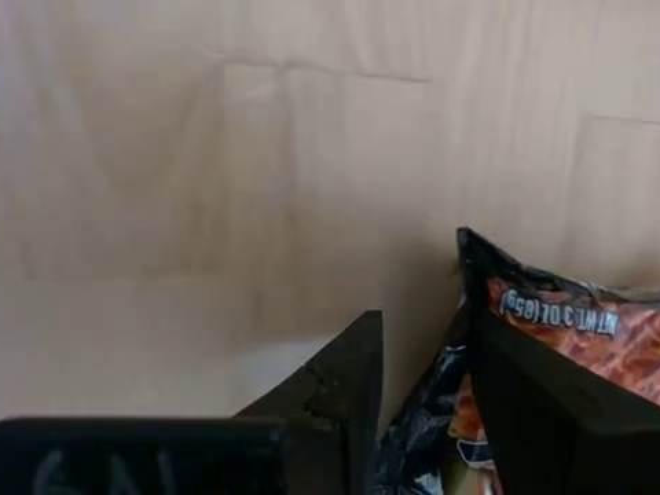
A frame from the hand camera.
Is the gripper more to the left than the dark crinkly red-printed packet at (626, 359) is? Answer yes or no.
yes
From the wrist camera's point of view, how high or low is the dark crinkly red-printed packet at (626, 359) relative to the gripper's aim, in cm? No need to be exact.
down by 1
